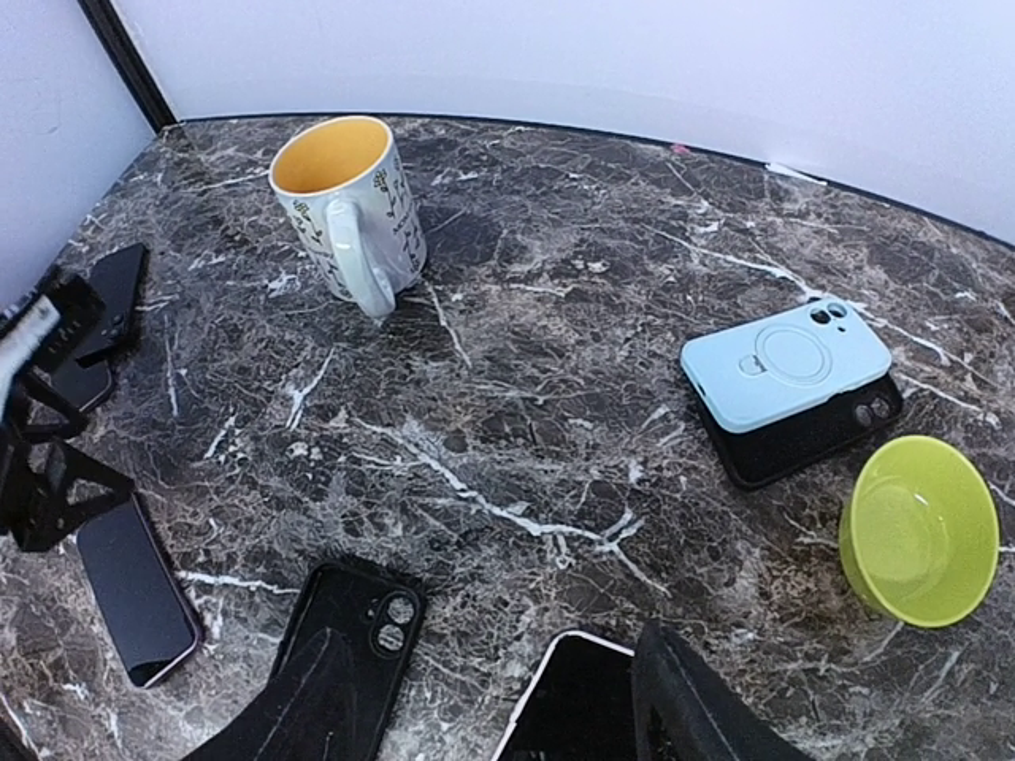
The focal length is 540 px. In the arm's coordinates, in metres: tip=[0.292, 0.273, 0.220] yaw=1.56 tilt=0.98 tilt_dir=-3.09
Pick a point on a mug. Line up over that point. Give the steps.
Mug: at (325, 167)
Going straight down, the gripper lands at: (531, 666)
Offset right in the image ≈ -0.134 m
Offset up in the image ≈ 0.322 m
Image right, in the arm's axes = (cos(yaw), sin(yaw)) = (cos(1.56), sin(1.56)) = (0.011, 1.000)
Image up, in the arm's axes = (-sin(yaw), cos(yaw)) = (-1.000, 0.011)
Move = offset right × image right + offset up × image up = -0.134 × (0.011, 1.000) + 0.322 × (-1.000, 0.011) = (-0.323, -0.130) m
Target = tip + move = (0.292, 0.273) + (-0.323, -0.130) = (-0.031, 0.143) m
Length of the move = √((-0.323)² + (-0.130)²) = 0.348 m
Already lined up (within 0.02 m)? 0.348 ≥ 0.02, so no
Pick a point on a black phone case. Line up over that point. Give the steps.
Black phone case: at (763, 455)
Going straight down, the gripper lands at: (531, 666)
Offset right in the image ≈ 0.149 m
Offset up in the image ≈ 0.113 m
Image right, in the arm's axes = (cos(yaw), sin(yaw)) = (cos(1.56), sin(1.56)) = (0.011, 1.000)
Image up, in the arm's axes = (-sin(yaw), cos(yaw)) = (-1.000, 0.011)
Move = offset right × image right + offset up × image up = 0.149 × (0.011, 1.000) + 0.113 × (-1.000, 0.011) = (-0.111, 0.150) m
Target = tip + move = (0.292, 0.273) + (-0.111, 0.150) = (0.181, 0.423) m
Length of the move = √((-0.111)² + 0.150²) = 0.187 m
Already lined up (within 0.02 m)? 0.187 ≥ 0.02, so no
